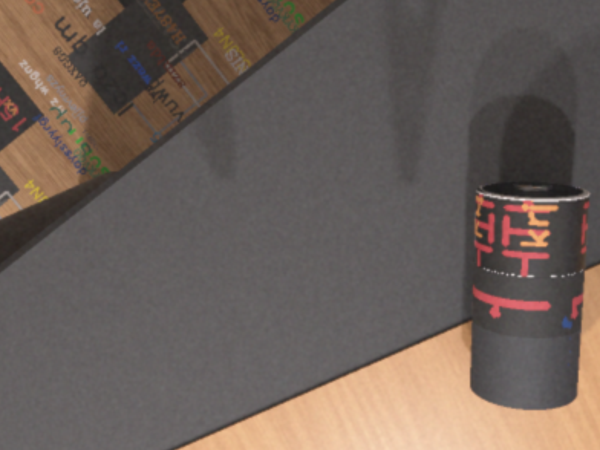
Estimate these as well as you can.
The direct distance between the battery at x=528, y=293 and the surface at x=58, y=309 works out to 12.1 cm.
Given the battery at x=528, y=293 and the surface at x=218, y=192, the farther one from the lens is the surface at x=218, y=192.
The z-distance from the camera to the surface at x=490, y=121 is 20.6 cm.
The camera is separated from the surface at x=58, y=309 by 22.4 cm.
Along the camera's viewing axis, the surface at x=331, y=414 is 22.3 cm out.
The distance separating the surface at x=476, y=227 and the surface at x=218, y=192 is roughly 6.6 cm.
Comparing the surface at x=3, y=43 and the surface at x=114, y=368, the smaller distance from the camera belongs to the surface at x=114, y=368.
